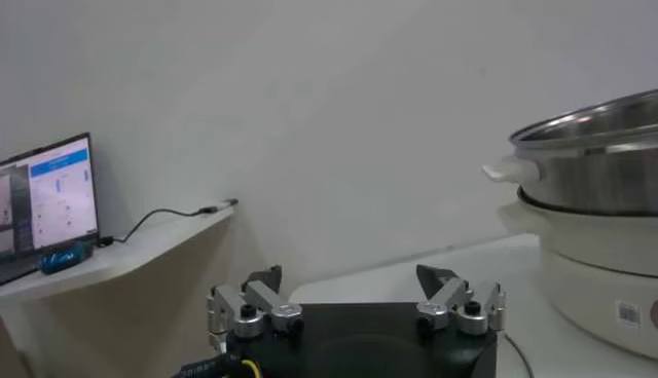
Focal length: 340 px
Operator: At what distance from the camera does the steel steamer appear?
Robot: 28.2 centimetres
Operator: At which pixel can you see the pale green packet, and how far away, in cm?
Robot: No pale green packet in view, so I can't say.
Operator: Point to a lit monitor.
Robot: (46, 200)
